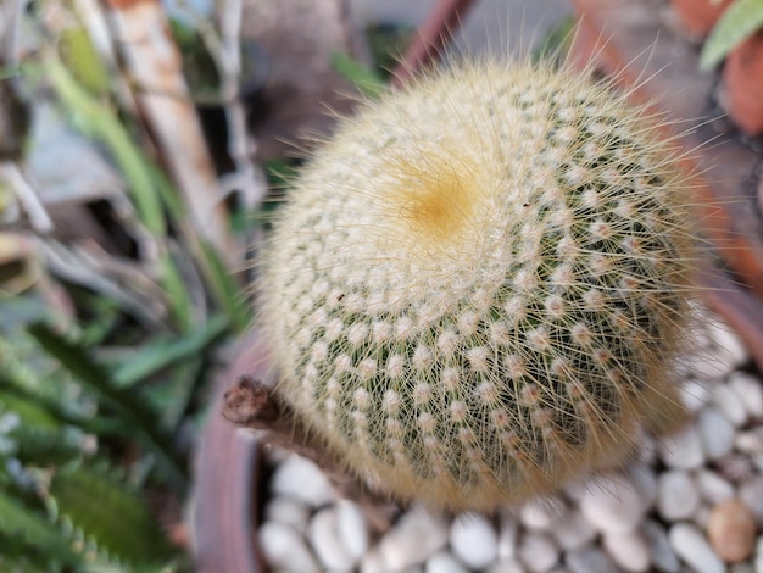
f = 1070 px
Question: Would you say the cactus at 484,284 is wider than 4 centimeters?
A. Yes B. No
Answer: A.

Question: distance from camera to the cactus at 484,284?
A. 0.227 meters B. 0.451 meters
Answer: A.

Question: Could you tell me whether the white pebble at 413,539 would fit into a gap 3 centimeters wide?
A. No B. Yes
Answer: B.

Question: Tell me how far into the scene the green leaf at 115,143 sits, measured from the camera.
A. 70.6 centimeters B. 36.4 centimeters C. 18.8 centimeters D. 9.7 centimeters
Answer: B.

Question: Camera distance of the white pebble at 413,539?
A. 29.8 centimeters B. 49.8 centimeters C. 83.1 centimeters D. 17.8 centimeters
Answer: A.

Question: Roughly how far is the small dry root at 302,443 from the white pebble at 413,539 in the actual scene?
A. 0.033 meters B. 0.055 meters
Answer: B.

